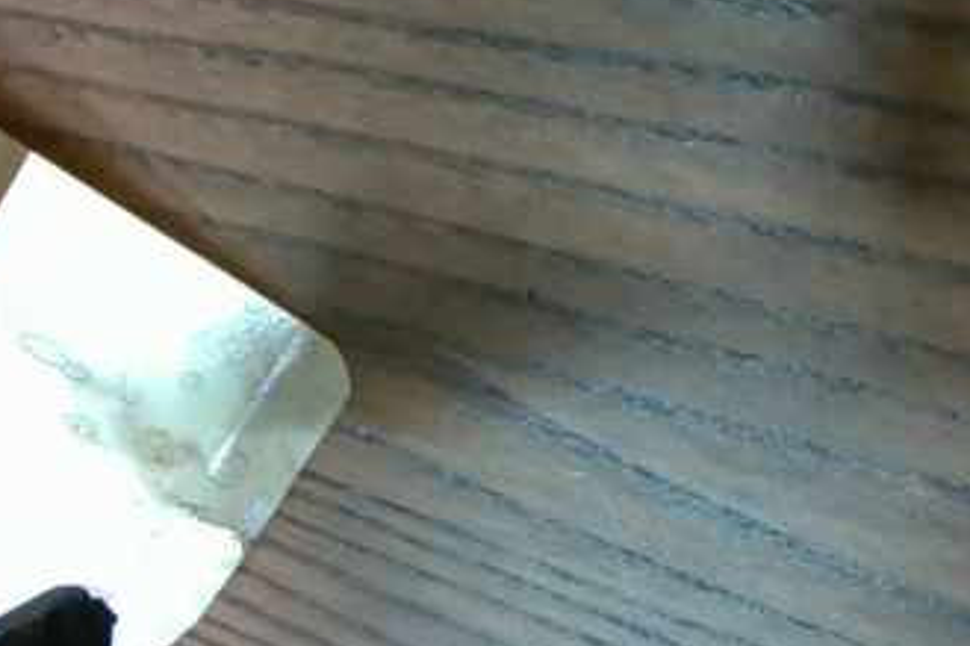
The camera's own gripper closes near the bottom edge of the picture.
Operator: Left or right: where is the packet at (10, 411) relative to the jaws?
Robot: Left.
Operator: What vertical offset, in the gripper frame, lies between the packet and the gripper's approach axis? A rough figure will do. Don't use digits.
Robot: One centimetre up.
